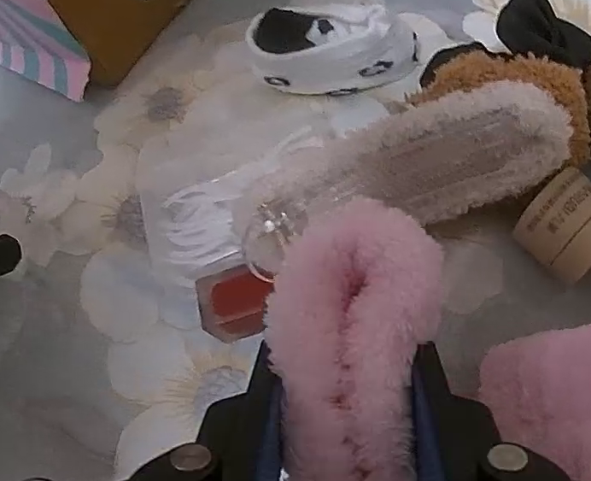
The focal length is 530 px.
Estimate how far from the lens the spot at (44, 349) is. Around 20.8 centimeters
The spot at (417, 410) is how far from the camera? Around 9.4 centimeters
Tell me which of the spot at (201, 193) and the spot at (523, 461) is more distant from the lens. The spot at (201, 193)
